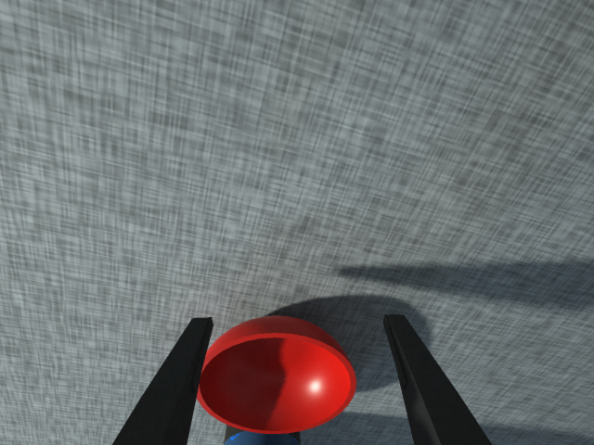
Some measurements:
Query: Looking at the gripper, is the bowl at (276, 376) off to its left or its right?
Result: left
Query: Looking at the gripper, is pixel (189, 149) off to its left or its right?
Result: left
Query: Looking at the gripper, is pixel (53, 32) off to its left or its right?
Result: left
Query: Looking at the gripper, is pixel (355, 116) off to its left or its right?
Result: right
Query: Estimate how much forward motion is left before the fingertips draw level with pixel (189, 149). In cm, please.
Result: 3.8
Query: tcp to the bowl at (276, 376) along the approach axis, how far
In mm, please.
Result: 27
